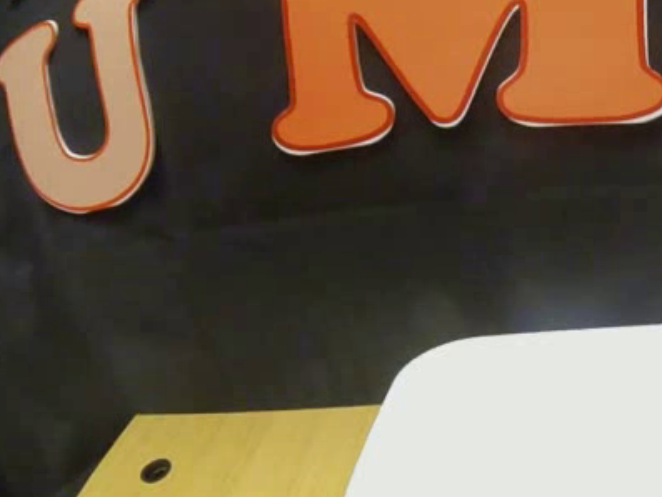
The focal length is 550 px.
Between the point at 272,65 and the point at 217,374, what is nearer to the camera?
the point at 272,65

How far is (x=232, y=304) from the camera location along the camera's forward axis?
2.070ft

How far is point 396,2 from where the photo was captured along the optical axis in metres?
0.397

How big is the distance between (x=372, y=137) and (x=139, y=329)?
0.436 meters

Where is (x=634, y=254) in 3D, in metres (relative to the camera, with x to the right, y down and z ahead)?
(0.287, 0.001, 0.450)

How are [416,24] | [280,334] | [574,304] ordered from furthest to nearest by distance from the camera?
[280,334], [574,304], [416,24]

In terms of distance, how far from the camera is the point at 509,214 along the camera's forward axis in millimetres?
468

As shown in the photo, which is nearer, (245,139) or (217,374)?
(245,139)

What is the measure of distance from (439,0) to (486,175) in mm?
182

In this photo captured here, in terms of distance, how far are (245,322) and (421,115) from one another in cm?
34.4

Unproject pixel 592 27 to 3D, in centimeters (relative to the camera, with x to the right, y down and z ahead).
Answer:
(17.8, -20.6, 35.4)

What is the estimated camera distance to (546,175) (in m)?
0.438

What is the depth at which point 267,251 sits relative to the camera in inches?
22.60

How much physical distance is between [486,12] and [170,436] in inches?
28.34

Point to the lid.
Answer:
(602, 452)

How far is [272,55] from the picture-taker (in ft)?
1.505

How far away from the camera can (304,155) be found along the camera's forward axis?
500 mm

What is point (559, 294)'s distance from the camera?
498 mm
